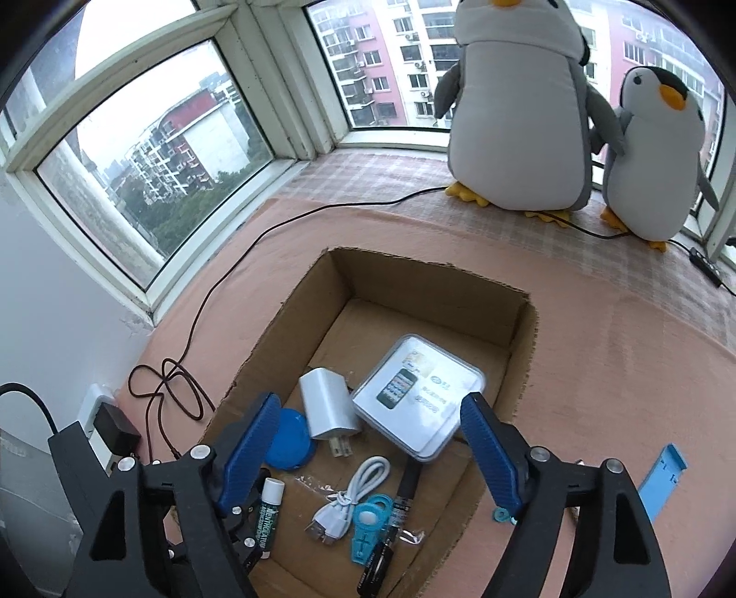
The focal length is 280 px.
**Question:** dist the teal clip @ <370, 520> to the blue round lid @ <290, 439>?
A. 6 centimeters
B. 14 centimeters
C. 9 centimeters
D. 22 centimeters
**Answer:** C

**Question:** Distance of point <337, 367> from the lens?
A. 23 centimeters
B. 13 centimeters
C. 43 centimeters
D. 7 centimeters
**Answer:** A

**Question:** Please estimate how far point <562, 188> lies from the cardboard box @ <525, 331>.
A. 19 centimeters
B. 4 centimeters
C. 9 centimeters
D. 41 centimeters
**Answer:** A

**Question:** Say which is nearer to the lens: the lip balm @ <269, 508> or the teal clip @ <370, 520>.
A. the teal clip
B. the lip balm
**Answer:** A

